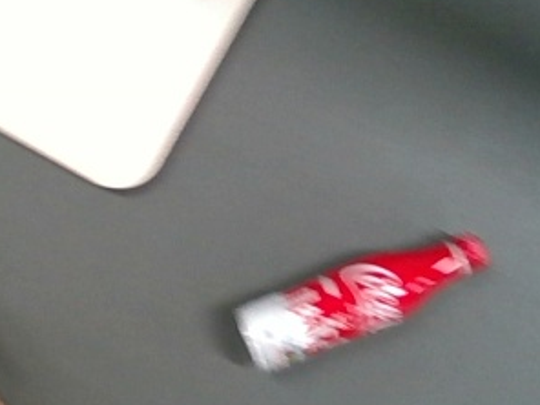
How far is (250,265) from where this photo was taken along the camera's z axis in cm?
56.9

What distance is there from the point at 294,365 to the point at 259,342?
6.4 cm

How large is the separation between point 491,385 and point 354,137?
22.9 centimetres

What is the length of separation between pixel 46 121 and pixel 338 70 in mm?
237

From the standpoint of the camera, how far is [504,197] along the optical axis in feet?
1.930

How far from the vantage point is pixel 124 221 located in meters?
0.557

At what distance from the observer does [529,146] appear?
58.9 centimetres

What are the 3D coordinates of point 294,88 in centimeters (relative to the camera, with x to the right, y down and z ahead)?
(1.8, -9.1, 56.9)

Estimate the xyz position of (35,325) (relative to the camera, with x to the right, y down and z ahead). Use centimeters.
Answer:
(-19.1, 10.0, 55.2)

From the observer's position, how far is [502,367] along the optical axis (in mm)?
592

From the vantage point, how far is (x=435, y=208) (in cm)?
58.3

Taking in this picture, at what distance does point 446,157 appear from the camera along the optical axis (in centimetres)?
58.3

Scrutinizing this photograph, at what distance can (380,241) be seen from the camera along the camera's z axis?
57.9cm

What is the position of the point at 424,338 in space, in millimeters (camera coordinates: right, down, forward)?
(122, 110, 584)

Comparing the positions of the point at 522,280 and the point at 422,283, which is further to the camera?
the point at 522,280

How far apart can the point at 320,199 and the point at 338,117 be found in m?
0.067

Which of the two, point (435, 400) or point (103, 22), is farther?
point (435, 400)

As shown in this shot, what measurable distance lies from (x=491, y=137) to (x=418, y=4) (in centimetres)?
12.1

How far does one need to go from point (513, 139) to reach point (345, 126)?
5.28 inches

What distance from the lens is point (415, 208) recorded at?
22.88 inches
